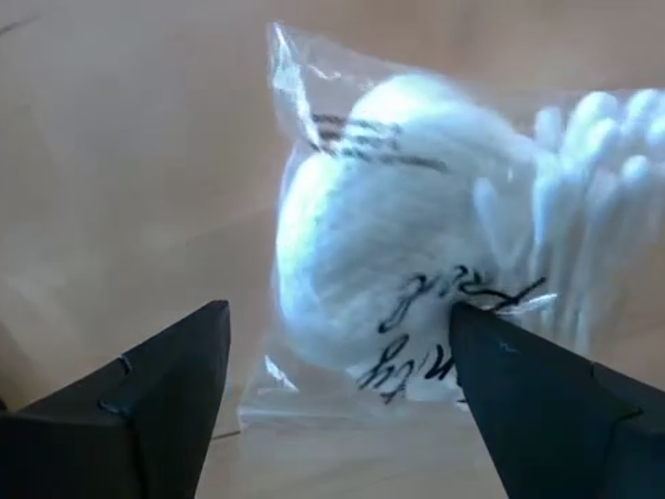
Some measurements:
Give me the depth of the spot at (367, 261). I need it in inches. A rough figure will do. 4
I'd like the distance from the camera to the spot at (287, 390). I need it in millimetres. 126
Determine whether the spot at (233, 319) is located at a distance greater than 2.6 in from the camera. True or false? true
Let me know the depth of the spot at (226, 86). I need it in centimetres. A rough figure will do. 10
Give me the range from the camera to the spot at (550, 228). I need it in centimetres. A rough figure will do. 10
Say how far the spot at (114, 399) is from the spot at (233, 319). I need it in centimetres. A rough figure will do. 6
